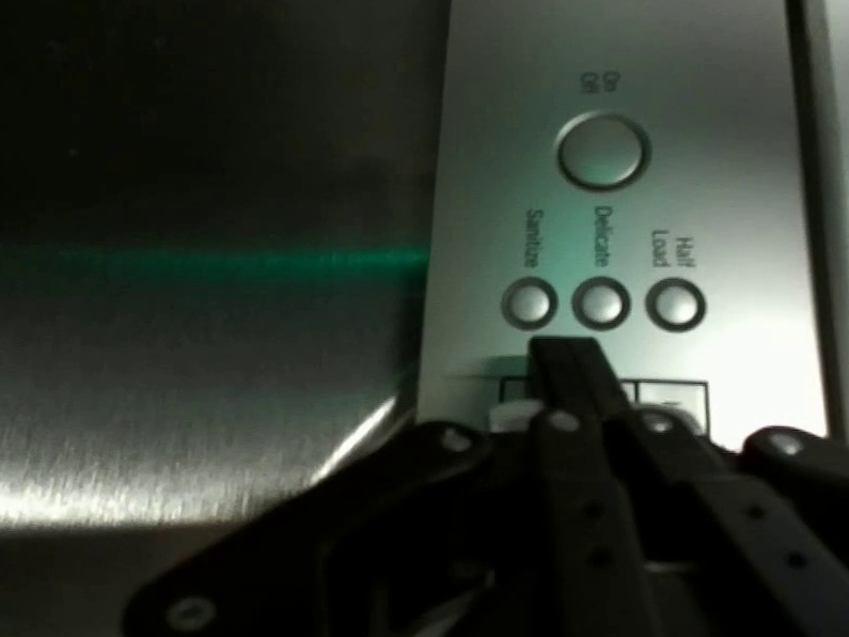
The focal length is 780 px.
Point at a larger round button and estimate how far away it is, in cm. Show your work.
Location: (606, 151)
Edges: (559, 160), (647, 145)
Size in pixels = √((647 − 559)² + (160 − 145)²) = 89 px
Real size ≈ 2.2 cm
Distance = focal length × real size ÷ size in pixels = 780 × 2.2 ÷ 89 = 19.3 cm
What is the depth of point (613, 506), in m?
0.097
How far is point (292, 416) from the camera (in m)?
0.204
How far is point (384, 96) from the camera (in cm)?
23.1
